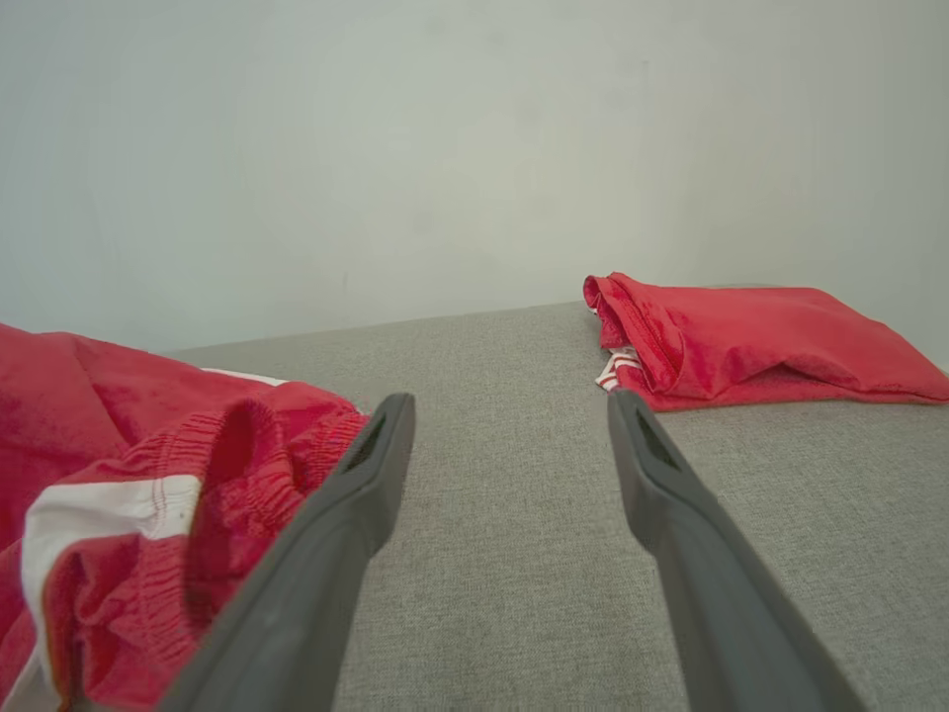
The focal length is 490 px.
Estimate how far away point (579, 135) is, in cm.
55.6
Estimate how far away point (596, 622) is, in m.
0.19
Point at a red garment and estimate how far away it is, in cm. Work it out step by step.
Location: (736, 347)
Edge pixels: (600, 338), (933, 365)
Apparent span = sqrt((933 - 600)^2 + (365 - 338)^2) = 334 px
True span ≈ 21.2 cm
Distance = focal length * true span / apparent span = 490 * 21.2 / 334 = 31.1 cm
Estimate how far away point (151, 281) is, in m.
0.59
